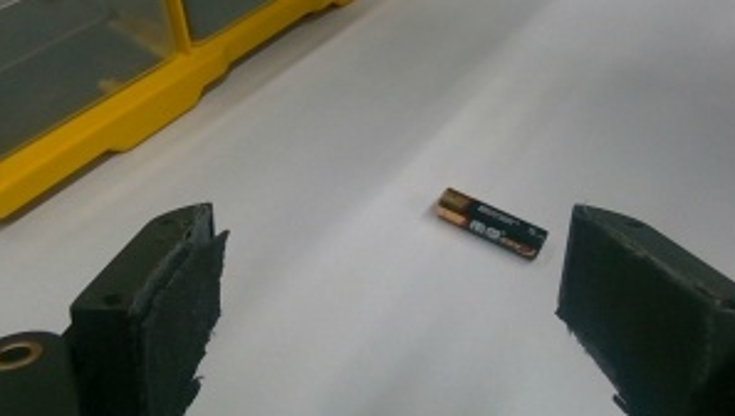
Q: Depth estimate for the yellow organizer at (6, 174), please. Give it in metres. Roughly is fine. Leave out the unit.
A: 0.23
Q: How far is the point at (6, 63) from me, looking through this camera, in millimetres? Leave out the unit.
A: 215
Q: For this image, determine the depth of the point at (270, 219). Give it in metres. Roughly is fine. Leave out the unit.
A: 0.25
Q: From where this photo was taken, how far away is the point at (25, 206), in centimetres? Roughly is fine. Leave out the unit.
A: 25
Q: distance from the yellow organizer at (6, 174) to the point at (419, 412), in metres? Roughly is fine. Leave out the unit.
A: 0.20
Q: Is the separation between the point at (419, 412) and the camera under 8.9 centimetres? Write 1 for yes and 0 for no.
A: 0
